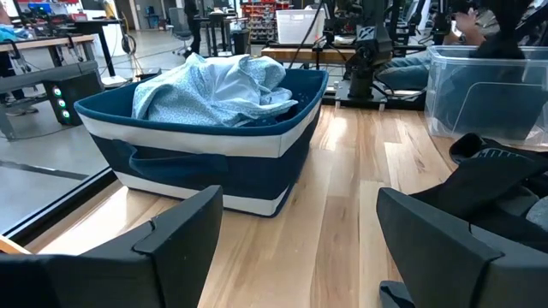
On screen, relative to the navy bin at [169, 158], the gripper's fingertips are lower.
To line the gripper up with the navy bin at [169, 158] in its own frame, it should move 12.2 centimeters to the left and 4.5 centimeters down.
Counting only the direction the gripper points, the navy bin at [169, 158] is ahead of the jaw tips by 17.4 centimeters.
